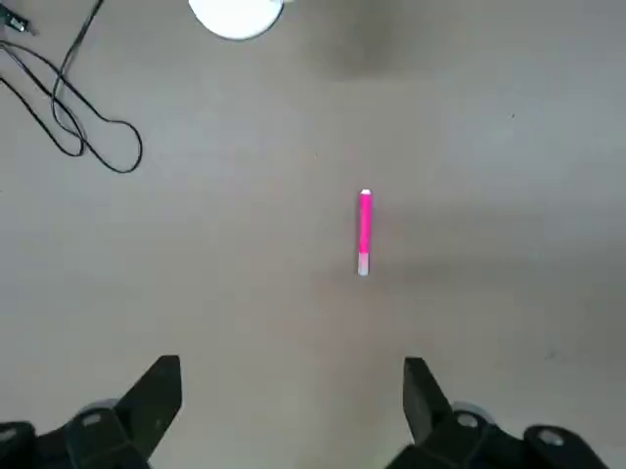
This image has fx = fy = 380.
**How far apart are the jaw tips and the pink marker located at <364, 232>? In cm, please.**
44.0cm

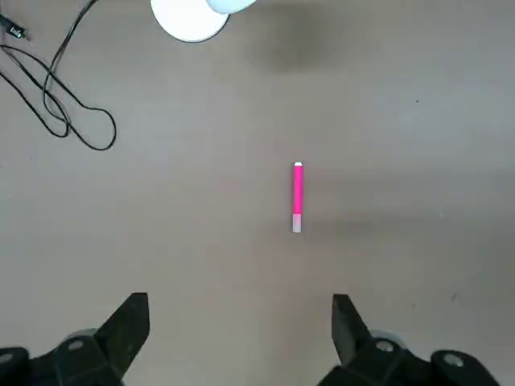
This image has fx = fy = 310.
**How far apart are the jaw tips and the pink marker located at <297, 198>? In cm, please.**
44.1cm

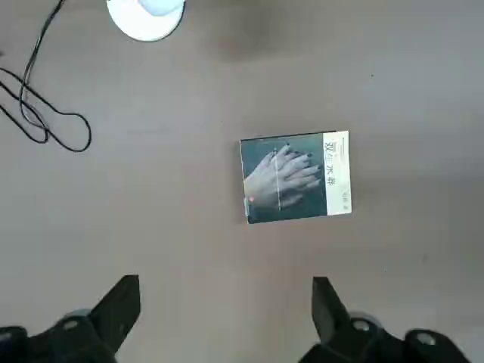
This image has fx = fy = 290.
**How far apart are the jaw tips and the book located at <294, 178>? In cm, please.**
43.7cm

